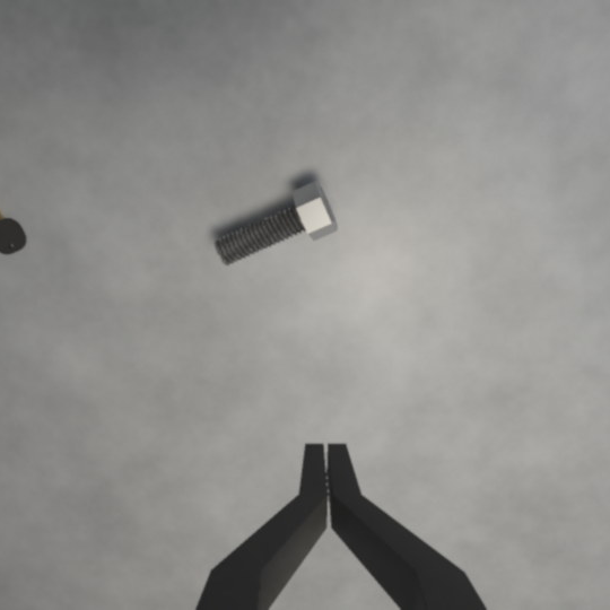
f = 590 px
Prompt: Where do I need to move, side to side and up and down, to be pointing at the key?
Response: 8.5in left, 0.6in up.

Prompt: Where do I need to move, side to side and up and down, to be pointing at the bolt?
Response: 0.7in left, 0.8in up.

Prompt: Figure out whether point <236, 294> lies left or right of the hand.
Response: Left.

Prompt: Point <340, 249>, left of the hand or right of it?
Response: Right.

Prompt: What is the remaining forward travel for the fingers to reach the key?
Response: About 10.4in.

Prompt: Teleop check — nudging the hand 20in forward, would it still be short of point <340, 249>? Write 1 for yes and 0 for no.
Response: 0

